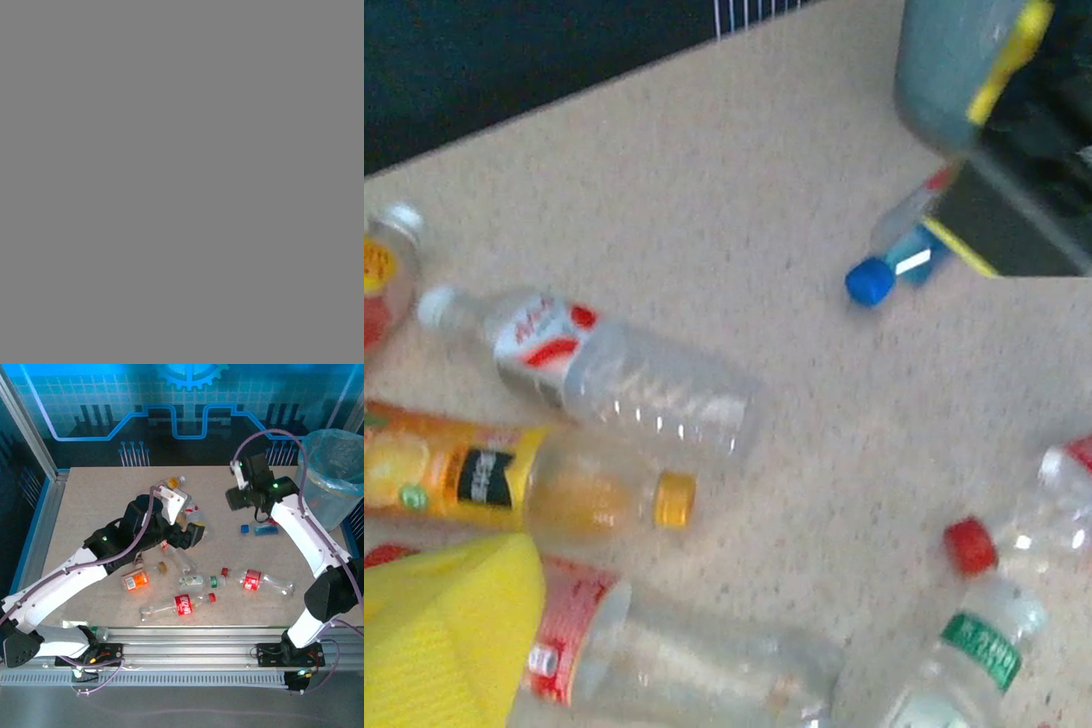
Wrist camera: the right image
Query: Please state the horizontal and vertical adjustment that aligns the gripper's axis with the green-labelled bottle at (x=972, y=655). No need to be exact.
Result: 7 cm to the right, then 20 cm down
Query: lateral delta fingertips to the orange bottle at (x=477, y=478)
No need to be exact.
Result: 18 cm to the left
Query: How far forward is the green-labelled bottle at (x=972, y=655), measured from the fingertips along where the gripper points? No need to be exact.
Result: 13 cm
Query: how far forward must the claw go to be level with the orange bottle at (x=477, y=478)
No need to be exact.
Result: 18 cm
